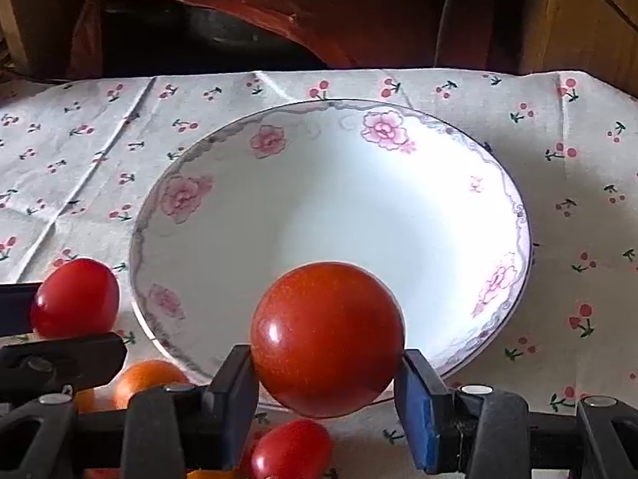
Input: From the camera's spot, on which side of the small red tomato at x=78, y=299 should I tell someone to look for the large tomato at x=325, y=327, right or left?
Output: right
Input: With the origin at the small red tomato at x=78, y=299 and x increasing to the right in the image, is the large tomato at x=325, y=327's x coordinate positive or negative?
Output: positive
